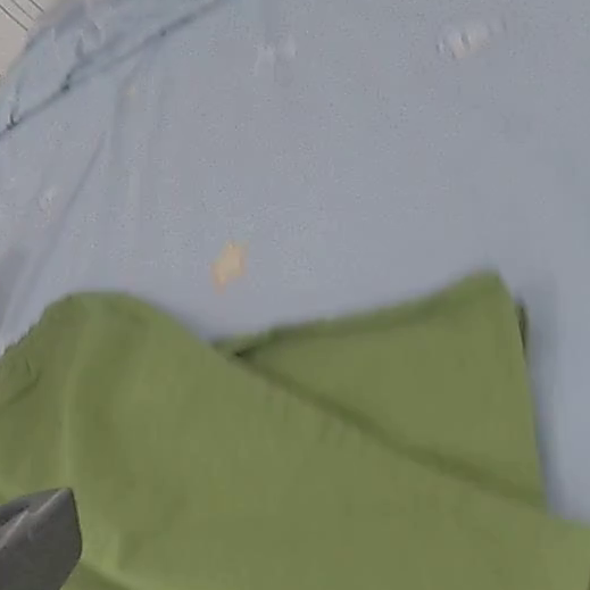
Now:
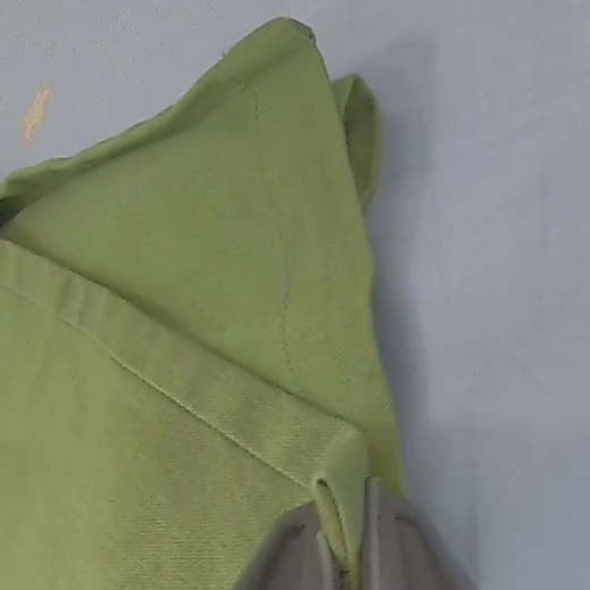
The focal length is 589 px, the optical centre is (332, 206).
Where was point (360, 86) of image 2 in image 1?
[522, 307]
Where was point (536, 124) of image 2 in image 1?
out of view
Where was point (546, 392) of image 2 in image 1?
out of view
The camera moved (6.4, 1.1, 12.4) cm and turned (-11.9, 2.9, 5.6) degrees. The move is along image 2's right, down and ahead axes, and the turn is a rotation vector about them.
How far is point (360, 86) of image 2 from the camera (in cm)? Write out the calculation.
In image 1: (522, 307)
Lens distortion: too large to triangulate
Estimated depth ≈ 13.6 cm
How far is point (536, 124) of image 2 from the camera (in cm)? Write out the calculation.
In image 1: out of view, so can't triangulate
Estimated depth ≈ 11.7 cm
